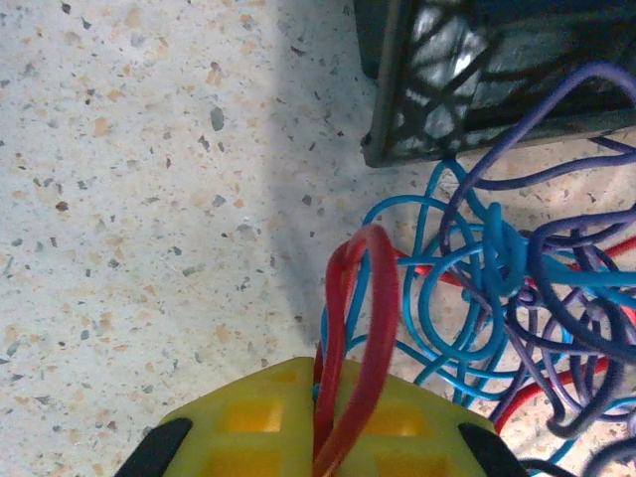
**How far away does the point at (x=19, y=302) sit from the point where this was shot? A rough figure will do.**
about 3 inches

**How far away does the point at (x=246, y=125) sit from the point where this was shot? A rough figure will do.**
about 4 inches

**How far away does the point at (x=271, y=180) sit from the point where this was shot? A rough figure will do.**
about 4 inches

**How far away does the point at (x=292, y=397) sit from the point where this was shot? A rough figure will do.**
about 3 inches

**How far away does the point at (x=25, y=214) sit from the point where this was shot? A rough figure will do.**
about 3 inches

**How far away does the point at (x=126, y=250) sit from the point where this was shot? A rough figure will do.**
about 4 inches

